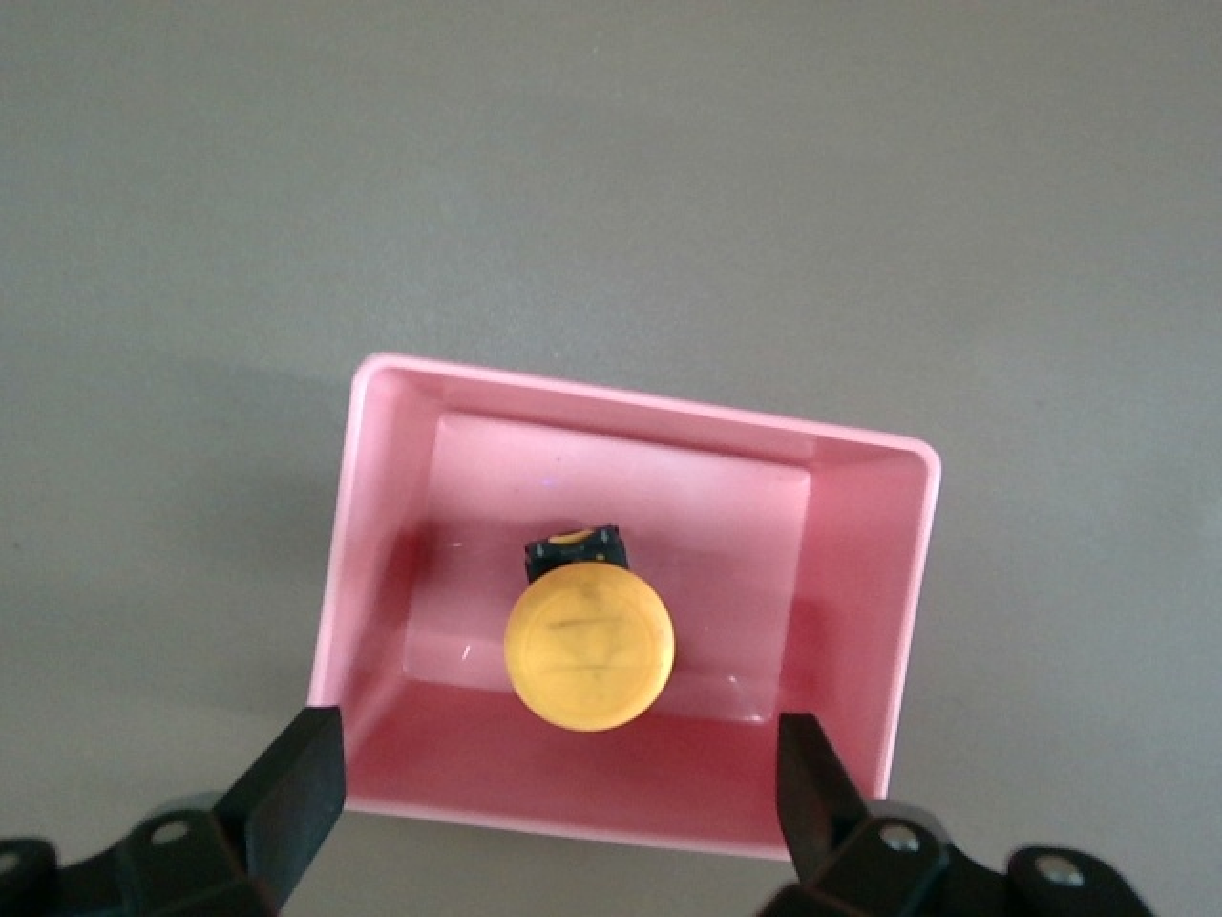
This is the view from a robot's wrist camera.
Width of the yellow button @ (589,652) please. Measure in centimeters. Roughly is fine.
Side to side, the width of the yellow button @ (589,652) is about 4cm.
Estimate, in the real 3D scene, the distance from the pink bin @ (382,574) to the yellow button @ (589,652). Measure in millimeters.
The yellow button @ (589,652) lies at a distance from the pink bin @ (382,574) of about 70mm.
